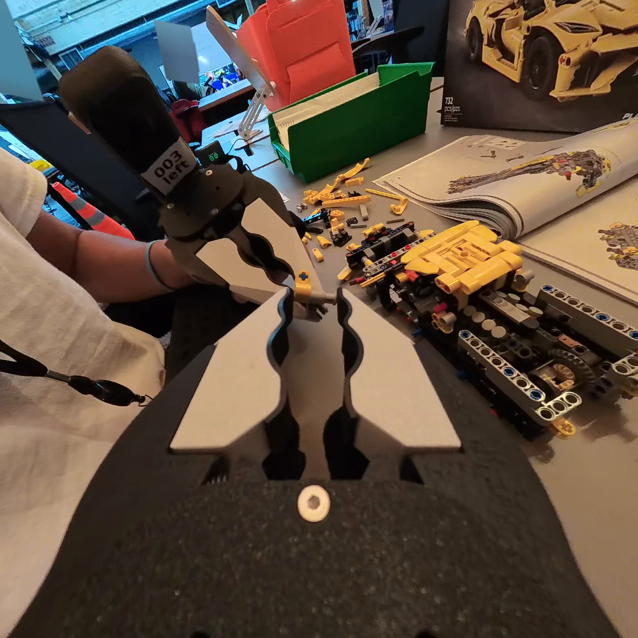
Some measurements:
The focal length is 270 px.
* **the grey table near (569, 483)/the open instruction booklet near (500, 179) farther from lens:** The open instruction booklet
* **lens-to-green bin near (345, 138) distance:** 49.6 cm
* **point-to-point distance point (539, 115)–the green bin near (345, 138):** 29.5 cm
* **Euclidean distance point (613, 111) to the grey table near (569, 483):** 45.1 cm
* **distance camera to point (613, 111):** 32.8 cm
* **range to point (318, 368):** 23.8 cm
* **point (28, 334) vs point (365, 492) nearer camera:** Point (365, 492)
